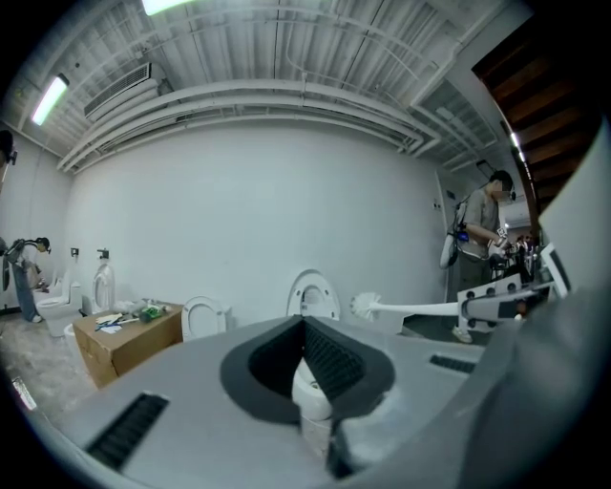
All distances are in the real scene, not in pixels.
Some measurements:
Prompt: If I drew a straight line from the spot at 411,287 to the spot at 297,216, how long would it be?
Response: 155.4 centimetres.

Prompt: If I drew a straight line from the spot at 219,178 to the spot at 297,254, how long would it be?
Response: 104.1 centimetres.

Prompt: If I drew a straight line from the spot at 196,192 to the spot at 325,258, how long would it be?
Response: 137.0 centimetres.

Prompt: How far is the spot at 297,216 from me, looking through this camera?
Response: 127.8 centimetres.

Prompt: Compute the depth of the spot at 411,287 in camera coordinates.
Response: 144.9 centimetres.

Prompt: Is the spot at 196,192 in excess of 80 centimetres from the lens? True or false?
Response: True.

